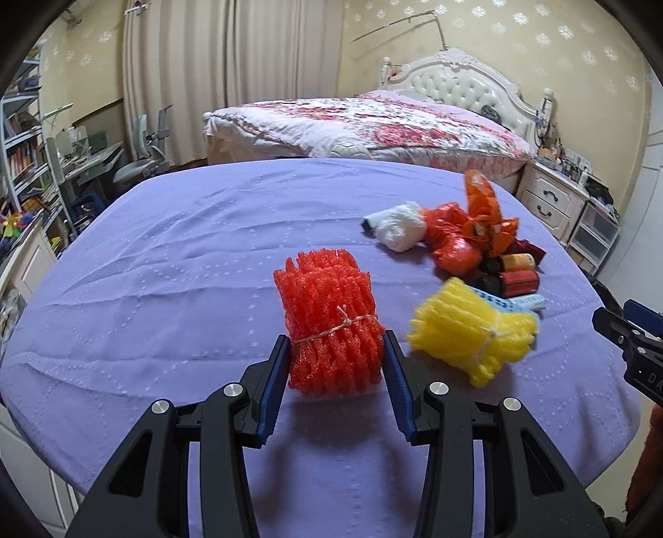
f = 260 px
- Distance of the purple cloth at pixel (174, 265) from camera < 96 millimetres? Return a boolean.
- false
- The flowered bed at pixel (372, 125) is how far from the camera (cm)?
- Looks like 66.3 centimetres.
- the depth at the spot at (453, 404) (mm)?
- It's roughly 65 millimetres from the lens.
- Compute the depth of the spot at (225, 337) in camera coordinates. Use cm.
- Looks like 15.8 centimetres.
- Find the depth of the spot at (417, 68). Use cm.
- Roughly 184.7 centimetres.
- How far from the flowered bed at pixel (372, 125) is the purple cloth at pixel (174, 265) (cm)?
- Somewhere around 69.4 centimetres.
